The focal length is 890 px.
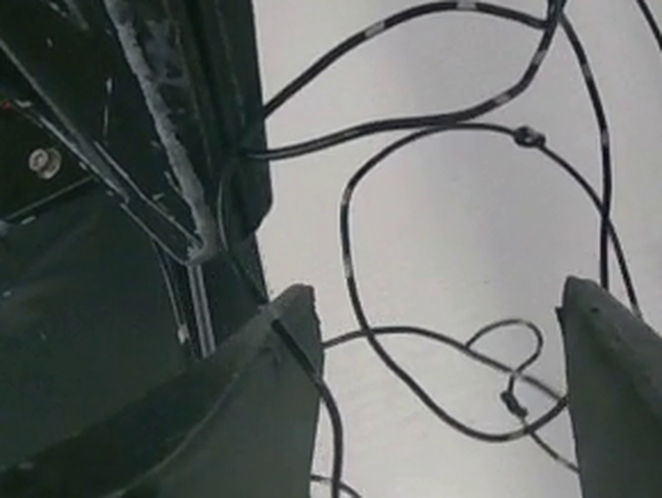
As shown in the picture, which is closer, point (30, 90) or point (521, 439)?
point (30, 90)

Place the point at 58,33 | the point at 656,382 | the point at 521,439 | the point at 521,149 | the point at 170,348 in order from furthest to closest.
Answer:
the point at 170,348 > the point at 521,149 > the point at 521,439 > the point at 58,33 > the point at 656,382

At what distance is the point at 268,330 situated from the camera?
12.4 centimetres

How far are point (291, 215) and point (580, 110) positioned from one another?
0.116m

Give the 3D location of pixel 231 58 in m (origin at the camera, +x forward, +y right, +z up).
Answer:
(0.110, -0.012, 0.023)

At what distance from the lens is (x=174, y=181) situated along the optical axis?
11.8 cm

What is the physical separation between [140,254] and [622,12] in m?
0.210

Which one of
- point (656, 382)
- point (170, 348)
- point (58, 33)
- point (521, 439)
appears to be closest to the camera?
point (656, 382)

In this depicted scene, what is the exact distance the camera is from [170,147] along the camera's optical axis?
0.113 meters

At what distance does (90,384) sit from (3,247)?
8.2 cm

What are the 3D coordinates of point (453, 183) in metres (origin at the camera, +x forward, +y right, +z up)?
(0.316, 0.044, 0.023)

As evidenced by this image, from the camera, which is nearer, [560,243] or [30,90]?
[30,90]

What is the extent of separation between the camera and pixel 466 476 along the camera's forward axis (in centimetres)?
28.8

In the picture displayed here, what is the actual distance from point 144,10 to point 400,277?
0.737 ft

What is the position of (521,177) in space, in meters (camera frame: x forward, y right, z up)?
(0.304, 0.067, 0.025)

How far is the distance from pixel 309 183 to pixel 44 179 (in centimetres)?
13.0

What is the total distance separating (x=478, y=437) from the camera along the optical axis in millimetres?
290

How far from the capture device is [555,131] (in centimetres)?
30.2

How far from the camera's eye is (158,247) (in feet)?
1.203

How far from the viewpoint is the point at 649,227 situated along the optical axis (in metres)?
0.278

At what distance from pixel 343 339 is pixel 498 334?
5.8 centimetres

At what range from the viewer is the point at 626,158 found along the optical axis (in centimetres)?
28.8
